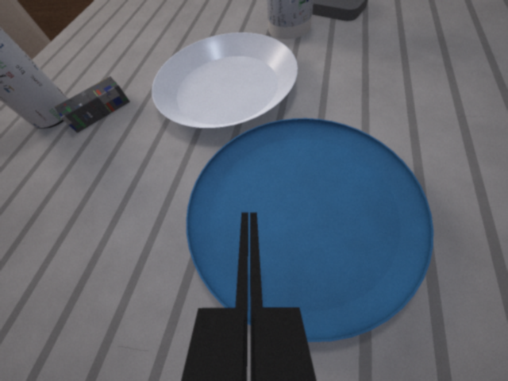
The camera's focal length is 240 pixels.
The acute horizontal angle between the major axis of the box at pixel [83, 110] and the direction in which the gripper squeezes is 40 degrees.
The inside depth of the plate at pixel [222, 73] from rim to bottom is 18 millimetres.
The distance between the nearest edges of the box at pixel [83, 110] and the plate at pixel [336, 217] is 159 millimetres.
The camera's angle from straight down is 30 degrees.
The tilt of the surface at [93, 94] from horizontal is 1 degree.
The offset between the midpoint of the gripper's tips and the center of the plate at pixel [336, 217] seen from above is 47 millimetres.
